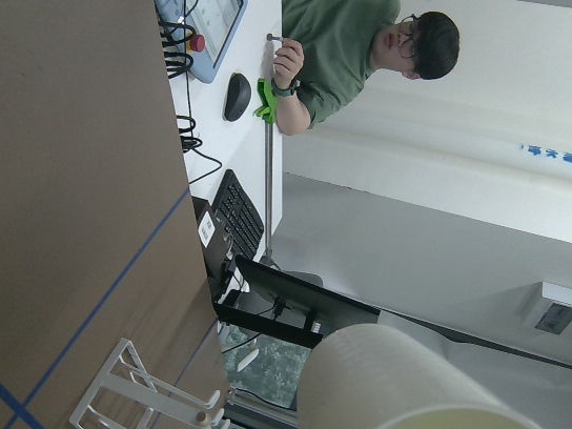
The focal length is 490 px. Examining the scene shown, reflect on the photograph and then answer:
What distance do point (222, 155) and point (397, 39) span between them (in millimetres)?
736

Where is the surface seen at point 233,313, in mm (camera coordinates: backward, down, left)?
(-1225, 251, 131)

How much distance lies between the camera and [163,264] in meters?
0.785

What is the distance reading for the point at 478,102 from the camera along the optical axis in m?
2.599

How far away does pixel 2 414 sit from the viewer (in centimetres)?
50.9

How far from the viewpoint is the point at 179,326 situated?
914 millimetres

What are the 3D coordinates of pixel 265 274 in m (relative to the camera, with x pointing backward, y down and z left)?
(-1.020, 0.127, 0.043)

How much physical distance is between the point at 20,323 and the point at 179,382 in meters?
0.542

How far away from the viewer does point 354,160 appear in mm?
2505

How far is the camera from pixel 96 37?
50.5 cm

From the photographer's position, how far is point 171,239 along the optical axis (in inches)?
31.10

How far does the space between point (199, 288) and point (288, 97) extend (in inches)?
26.77

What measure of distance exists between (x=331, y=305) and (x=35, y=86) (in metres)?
0.727

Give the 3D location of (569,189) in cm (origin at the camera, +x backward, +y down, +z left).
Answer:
(-234.5, -11.6, -133.5)

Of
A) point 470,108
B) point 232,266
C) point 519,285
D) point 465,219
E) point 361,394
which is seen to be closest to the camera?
point 361,394

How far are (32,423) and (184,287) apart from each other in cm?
36.2

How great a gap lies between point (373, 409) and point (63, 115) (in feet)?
1.403

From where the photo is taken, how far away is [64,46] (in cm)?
46.5

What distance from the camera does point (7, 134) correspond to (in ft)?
1.404

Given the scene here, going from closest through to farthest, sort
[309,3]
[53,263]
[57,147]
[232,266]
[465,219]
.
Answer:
[57,147]
[53,263]
[232,266]
[309,3]
[465,219]

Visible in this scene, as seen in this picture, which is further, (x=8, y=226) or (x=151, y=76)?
(x=151, y=76)

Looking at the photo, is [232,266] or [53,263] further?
[232,266]
